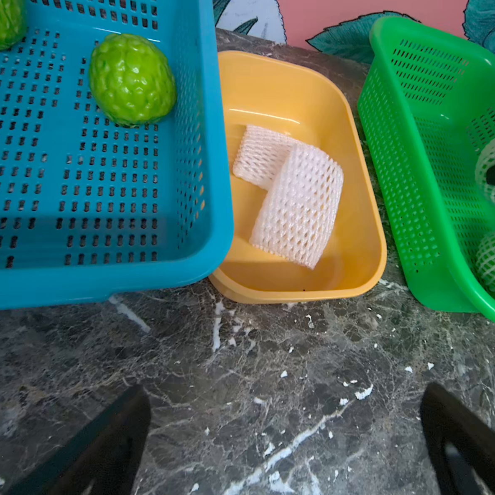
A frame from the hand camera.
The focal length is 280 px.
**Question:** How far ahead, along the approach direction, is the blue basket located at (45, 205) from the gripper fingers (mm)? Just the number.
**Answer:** 156

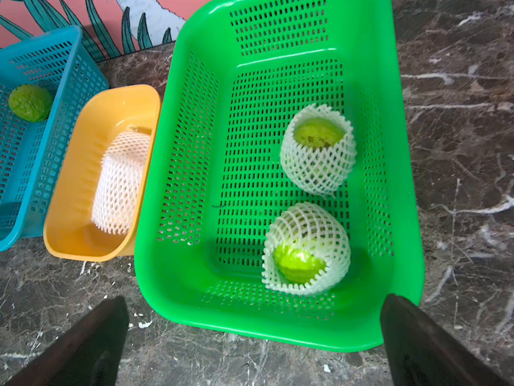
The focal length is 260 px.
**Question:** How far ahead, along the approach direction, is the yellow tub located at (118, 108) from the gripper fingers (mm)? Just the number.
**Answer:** 381

